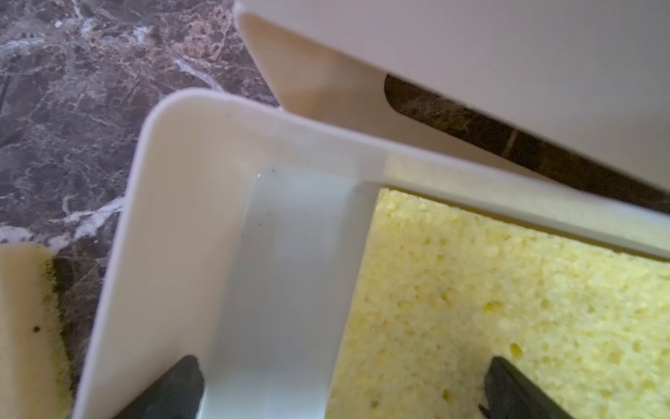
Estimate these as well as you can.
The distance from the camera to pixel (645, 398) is 9.1 cm.
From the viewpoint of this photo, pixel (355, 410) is 9.6 cm away.
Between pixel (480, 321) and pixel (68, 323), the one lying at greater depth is pixel (68, 323).
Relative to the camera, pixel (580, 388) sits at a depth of 9.2 cm.
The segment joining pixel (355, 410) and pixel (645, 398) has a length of 9.1 cm.
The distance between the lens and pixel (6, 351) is 11.1 cm.
